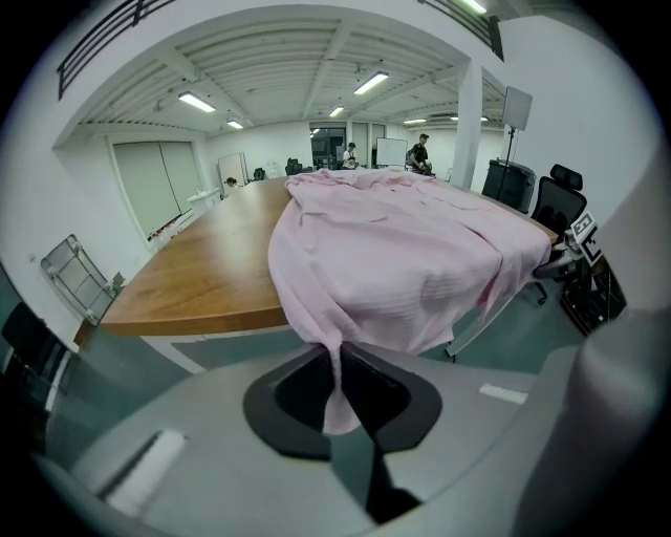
Between the surface at column 409, row 296 and the pink cloth at column 398, row 252, the one more in the foreground is the surface at column 409, row 296.
In this photo, of the surface at column 235, row 318 and the surface at column 425, row 234, the one closer to the camera is the surface at column 235, row 318.
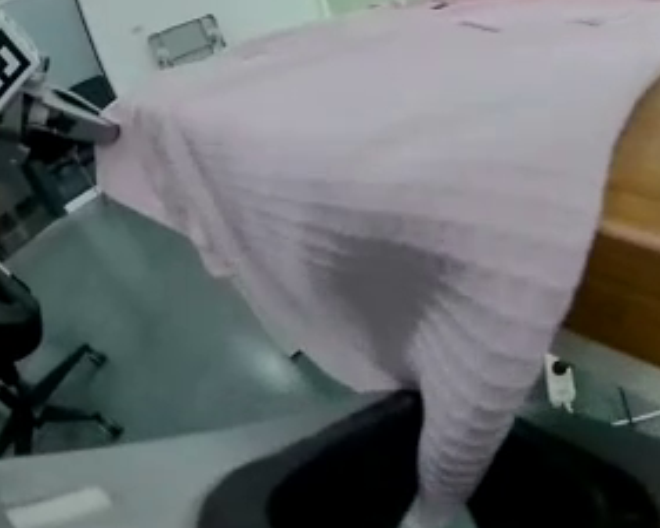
Between the surface at column 160, row 350 and the surface at column 167, row 17, the one more in the foreground is the surface at column 160, row 350.
In this photo, of the surface at column 142, row 259 and the surface at column 158, row 320, the one closer to the camera is the surface at column 158, row 320.
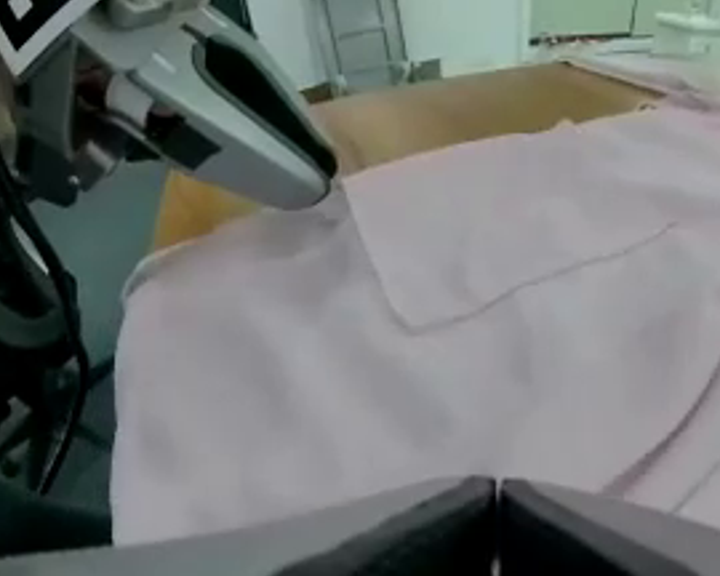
Between the surface at column 710, row 404 and the surface at column 233, row 174, the one more in the foreground is the surface at column 710, row 404.
In this photo, of the surface at column 558, row 377 and the surface at column 494, row 260, the one closer to the camera is the surface at column 558, row 377.
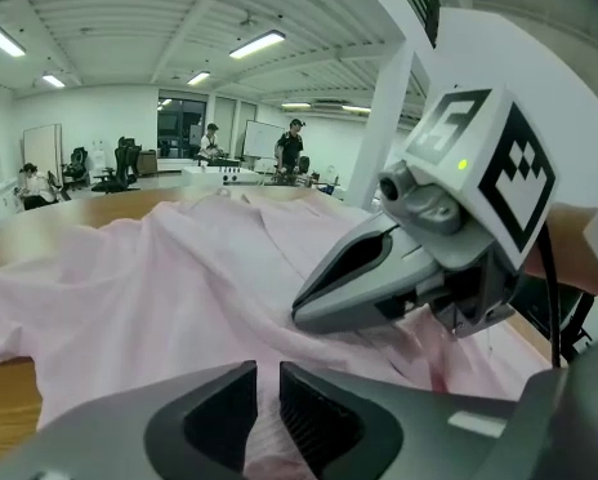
Between the surface at column 121, row 367 and the surface at column 170, row 256, the one more in the foreground is the surface at column 121, row 367.
In this photo, of the surface at column 108, row 330 and the surface at column 191, row 245, the one closer to the camera is the surface at column 108, row 330.
